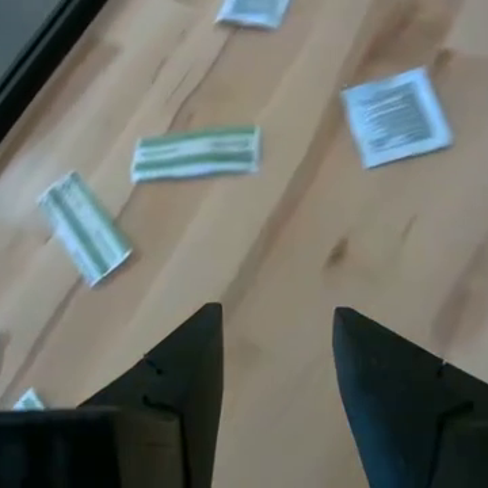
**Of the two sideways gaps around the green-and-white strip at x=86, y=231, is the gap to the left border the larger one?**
no

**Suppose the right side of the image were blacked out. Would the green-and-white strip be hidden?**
no

